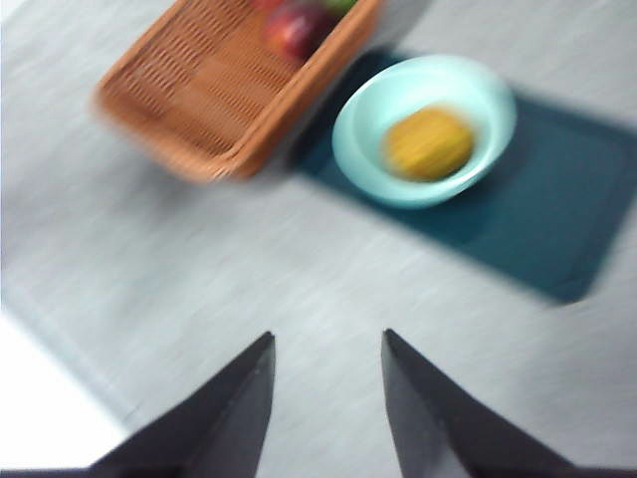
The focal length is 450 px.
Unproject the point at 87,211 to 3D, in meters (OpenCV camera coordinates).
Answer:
(-0.241, -0.026, 0.454)

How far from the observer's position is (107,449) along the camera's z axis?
1.145ft

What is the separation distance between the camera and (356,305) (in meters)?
0.351

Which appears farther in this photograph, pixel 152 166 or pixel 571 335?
pixel 152 166

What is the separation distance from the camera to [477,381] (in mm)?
310

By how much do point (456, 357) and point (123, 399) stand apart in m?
0.263

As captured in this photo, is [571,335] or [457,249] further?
[457,249]

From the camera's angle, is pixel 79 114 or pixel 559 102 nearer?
pixel 559 102

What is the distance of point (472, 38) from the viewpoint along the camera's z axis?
43.3 cm

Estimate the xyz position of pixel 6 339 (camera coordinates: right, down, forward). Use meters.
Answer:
(-0.295, 0.094, 0.414)

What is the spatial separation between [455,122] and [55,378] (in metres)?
0.395

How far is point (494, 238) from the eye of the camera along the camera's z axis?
0.345m

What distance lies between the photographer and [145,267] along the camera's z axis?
411 mm

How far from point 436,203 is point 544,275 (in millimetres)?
98

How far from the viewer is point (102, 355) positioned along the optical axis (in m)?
0.385

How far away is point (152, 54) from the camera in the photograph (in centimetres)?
44.9

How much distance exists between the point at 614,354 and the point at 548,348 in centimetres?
4.0

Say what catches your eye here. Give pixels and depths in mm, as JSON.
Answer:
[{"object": "teal-green bowl", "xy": [358, 149], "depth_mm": 364}, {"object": "golden oval fruit", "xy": [428, 142], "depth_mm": 348}]
